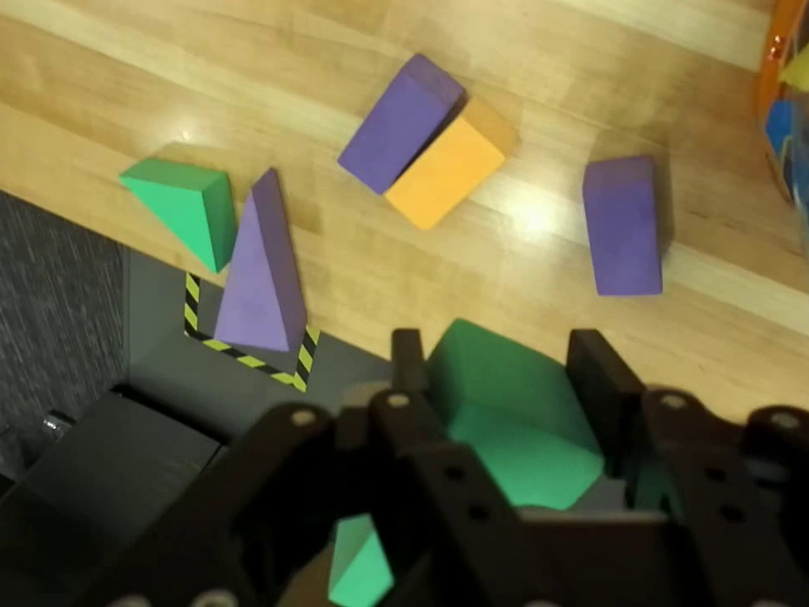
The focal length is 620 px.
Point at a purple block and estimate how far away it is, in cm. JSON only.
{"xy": [423, 94], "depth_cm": 34.4}
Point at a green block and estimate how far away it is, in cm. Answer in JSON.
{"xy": [183, 190], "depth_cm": 44.7}
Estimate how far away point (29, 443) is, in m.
3.124
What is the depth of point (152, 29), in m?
0.421
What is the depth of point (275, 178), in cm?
45.4
